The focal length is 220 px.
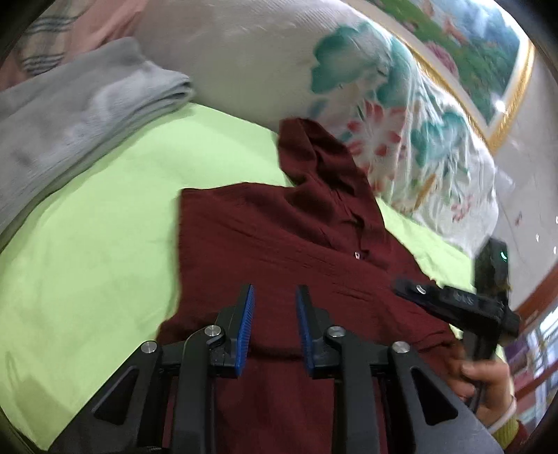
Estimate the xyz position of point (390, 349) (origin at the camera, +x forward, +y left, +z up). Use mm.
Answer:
(64, -43, -43)

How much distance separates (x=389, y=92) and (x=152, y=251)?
504 mm

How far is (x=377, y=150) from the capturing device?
0.43 metres

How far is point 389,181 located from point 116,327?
576mm

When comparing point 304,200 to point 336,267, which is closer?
point 336,267

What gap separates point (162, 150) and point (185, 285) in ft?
0.66

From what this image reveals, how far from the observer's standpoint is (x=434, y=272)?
414mm

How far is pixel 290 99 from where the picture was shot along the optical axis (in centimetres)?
38.1

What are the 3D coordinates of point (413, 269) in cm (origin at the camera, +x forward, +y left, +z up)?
(37.8, -28.7, -7.2)

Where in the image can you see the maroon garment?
[279,244]

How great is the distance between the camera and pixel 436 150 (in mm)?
444

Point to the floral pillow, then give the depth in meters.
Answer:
(401, 115), 0.367 meters

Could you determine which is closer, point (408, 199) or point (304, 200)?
point (304, 200)

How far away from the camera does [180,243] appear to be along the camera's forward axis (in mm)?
186

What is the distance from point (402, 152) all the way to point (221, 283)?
49.7 cm

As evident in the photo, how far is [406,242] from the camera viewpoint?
430mm

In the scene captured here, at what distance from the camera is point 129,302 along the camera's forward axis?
0.14 metres

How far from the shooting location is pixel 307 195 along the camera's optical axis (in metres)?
0.30

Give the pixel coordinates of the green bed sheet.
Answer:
[87, 251]

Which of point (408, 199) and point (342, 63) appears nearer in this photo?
point (342, 63)
